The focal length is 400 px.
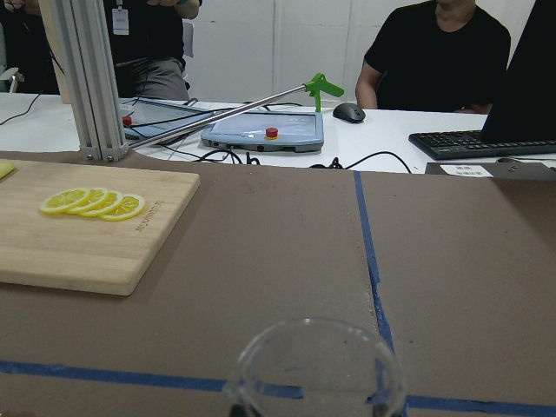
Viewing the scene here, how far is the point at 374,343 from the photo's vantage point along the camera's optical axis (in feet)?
1.108

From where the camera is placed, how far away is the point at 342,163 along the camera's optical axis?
91.7cm

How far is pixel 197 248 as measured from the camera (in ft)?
1.488

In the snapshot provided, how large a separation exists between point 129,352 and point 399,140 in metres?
0.886

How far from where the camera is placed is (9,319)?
0.356m

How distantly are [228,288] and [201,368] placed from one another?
0.094 m

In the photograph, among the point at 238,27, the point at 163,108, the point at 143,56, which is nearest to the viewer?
the point at 163,108

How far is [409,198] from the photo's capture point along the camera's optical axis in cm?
56.7

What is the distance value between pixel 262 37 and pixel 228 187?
6.585 ft

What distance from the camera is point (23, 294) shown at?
382 mm

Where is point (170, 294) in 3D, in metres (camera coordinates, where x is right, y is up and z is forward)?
(-0.105, -0.084, 0.389)

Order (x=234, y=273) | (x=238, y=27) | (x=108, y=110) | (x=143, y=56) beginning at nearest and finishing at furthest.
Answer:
(x=234, y=273)
(x=108, y=110)
(x=143, y=56)
(x=238, y=27)

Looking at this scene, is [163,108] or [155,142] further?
[163,108]

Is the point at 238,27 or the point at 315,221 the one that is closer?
the point at 315,221

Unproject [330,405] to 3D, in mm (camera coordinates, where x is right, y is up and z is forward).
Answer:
(36, -138, 279)

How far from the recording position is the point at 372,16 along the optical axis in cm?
225.2

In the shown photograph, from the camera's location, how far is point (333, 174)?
62.9 cm

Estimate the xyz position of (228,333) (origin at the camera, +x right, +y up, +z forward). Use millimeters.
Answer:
(-44, -110, 350)

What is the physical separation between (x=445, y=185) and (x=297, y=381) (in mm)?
422

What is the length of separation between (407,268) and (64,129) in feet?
3.193

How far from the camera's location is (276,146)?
3.090 feet

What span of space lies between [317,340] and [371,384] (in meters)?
0.054

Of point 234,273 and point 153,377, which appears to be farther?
point 234,273
